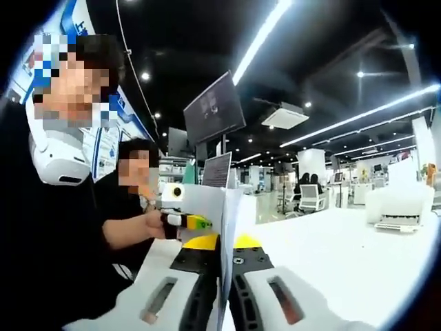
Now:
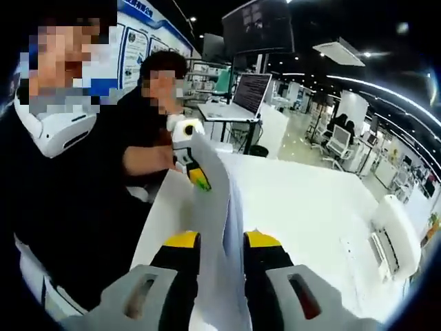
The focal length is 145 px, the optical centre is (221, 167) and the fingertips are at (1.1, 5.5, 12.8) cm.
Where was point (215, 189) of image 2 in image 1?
[214, 223]
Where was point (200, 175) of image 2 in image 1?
[199, 217]
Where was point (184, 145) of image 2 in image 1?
[173, 206]
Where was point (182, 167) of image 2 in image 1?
[176, 217]
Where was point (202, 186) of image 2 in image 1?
[203, 224]
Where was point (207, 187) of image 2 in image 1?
[208, 223]
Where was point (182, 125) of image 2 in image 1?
[170, 188]
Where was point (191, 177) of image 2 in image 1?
[189, 222]
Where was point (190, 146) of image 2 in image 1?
[179, 206]
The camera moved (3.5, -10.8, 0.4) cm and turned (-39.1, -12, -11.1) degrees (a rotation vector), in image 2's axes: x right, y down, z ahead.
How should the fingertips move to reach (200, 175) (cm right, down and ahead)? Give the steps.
Same point in image 1: (199, 217)
Lens distortion: small
Without the rotation = (199, 217) rotated by (39.1, 12, 11.1) degrees = (231, 112)
Shift in y = 112 − 175 = -63 px
Pixels from centre = 112 − 167 = -55 px
Depth = (focal length × move down − pixels from centre × move ahead) / shift = (145 × (-10.8) − (-55) × 0.4) / (-63) = (-1566 − (-22)) / (-63) = -1544 / (-63) = 24.5 cm
Right of the camera = (x − centre x) × depth / focal length = (200 − 221) × 24.5 / 145 = -3.5 cm
Down from the camera = (y − centre y) × depth / focal length = (175 − 167) × 24.5 / 145 = 1.4 cm
From the fingertips = (right, down, depth) − fingertips = (-3.5, 1.4, 24.5) − (1.1, 5.5, 12.8) = (-4.6, -4.1, 11.7) cm
Would closing now pinch that exact spot? no
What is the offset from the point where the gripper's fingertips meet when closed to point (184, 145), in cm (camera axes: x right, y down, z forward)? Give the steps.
Same point in image 1: (173, 206)
Lens distortion: small
Without the rotation = (173, 206) rotated by (39.1, 12, 11.1) degrees = (207, 95)
Shift in y = 95 − 145 = -50 px
Pixels from centre = 95 − 167 = -72 px
Depth = (focal length × move down − pixels from centre × move ahead) / shift = (145 × (-10.8) − (-72) × 0.4) / (-50) = (-1566 − (-28.8)) / (-50) = -1537.2 / (-50) = 30.7 cm
Right of the camera = (x − centre x) × depth / focal length = (184 − 221) × 30.7 / 145 = -7.8 cm
Down from the camera = (y − centre y) × depth / focal length = (145 − 167) × 30.7 / 145 = -4.7 cm
From the fingertips = (right, down, depth) − fingertips = (-7.8, -4.7, 30.7) − (1.1, 5.5, 12.8) = (-8.9, -10.2, 17.9) cm
Would closing now pinch that exact spot? no
